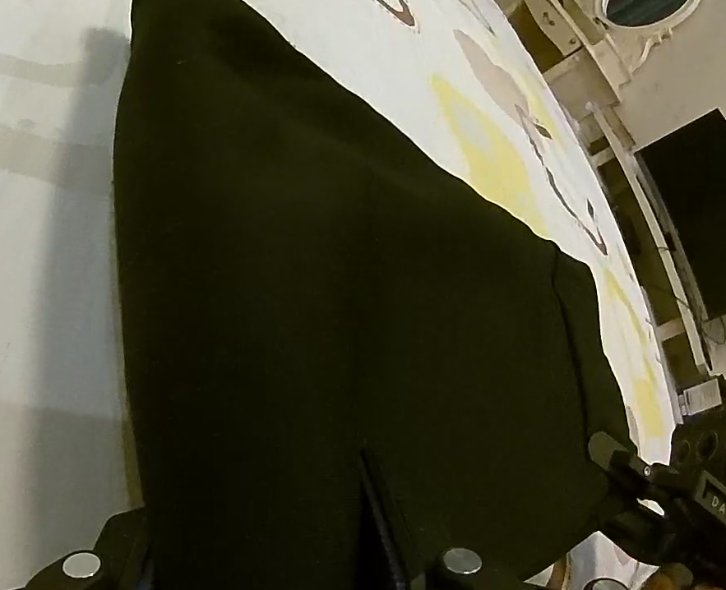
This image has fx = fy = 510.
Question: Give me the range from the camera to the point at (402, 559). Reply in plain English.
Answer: The picture puts the point at (402, 559) at a depth of 76 mm.

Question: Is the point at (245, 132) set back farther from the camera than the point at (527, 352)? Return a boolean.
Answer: false

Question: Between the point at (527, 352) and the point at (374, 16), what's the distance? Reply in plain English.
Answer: The vector from the point at (527, 352) to the point at (374, 16) has a length of 382 mm.

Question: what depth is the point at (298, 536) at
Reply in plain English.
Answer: The depth of the point at (298, 536) is 81 mm.

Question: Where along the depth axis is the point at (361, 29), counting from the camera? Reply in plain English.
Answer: Measured from the camera, the point at (361, 29) is 400 mm away.

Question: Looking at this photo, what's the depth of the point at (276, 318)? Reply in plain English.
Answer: The camera depth at the point at (276, 318) is 101 mm.

